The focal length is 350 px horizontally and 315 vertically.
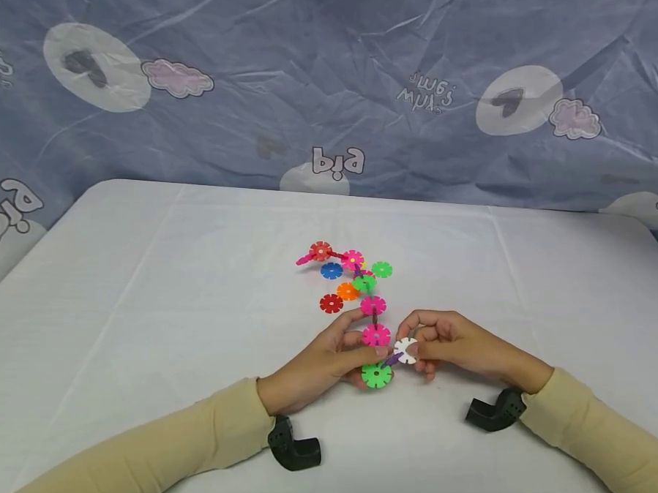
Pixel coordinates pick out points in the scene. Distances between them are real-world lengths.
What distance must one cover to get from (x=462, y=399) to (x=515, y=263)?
0.838ft

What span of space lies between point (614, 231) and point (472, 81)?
0.382 m

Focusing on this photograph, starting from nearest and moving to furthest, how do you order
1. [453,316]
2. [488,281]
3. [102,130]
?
[453,316]
[488,281]
[102,130]

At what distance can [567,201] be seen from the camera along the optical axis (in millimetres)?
596

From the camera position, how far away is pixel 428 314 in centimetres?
38.8

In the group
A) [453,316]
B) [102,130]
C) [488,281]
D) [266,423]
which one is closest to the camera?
[266,423]

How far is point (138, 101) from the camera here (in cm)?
57.4

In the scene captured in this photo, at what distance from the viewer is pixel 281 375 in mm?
355

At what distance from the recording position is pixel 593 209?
23.37 inches

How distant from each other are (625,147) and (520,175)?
0.169m

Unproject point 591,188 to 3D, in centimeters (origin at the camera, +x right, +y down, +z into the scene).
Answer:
(44.8, -11.1, 54.3)

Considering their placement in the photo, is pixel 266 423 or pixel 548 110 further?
pixel 548 110

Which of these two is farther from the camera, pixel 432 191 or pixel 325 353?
pixel 432 191

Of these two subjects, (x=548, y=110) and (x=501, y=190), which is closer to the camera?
(x=548, y=110)

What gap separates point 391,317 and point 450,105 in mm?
374

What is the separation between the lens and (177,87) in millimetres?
549

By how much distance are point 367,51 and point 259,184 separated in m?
0.333

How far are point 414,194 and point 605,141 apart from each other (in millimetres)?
336

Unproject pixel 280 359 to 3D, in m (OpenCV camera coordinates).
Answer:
(-0.057, 0.152, 0.429)

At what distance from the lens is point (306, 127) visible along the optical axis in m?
0.587

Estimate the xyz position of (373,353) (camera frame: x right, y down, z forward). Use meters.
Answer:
(0.047, 0.126, 0.361)

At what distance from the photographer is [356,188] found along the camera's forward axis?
27.12 inches

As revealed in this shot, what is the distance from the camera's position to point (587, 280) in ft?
1.580
